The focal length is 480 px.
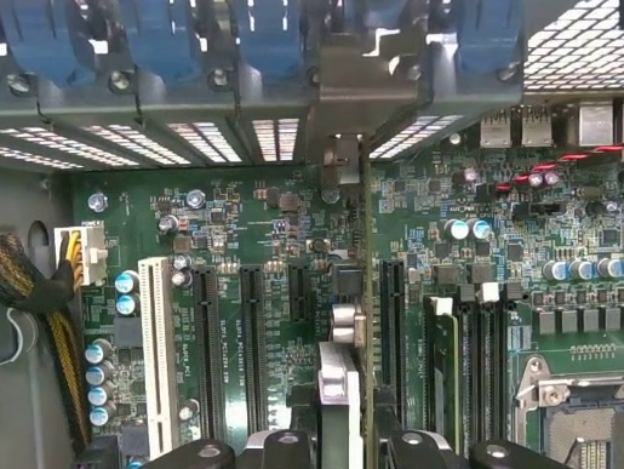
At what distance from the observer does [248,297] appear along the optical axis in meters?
0.209

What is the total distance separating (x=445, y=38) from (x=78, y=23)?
73 millimetres

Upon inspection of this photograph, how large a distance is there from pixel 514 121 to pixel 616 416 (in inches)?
5.79

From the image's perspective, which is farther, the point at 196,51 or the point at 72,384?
the point at 72,384

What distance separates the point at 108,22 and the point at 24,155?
7.5 centimetres

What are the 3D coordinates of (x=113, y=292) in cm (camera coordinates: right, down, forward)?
(-8.8, 2.6, 20.9)

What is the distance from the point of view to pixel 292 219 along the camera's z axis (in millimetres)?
213

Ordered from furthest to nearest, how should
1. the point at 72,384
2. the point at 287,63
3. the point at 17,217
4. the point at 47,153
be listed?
1. the point at 72,384
2. the point at 17,217
3. the point at 47,153
4. the point at 287,63

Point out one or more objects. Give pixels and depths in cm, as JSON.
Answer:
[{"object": "gpu", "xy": [339, 404], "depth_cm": 12.8}]

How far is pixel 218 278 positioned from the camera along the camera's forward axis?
0.212 metres

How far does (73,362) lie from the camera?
0.198 meters

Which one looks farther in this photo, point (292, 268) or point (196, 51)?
point (292, 268)

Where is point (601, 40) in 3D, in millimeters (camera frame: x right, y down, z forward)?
(78, -52, 128)

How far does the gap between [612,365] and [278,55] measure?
0.719ft

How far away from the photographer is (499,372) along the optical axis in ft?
0.713

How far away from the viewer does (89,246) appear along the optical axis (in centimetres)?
18.8

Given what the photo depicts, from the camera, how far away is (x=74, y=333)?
19.8 cm

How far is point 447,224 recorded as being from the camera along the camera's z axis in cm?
21.5
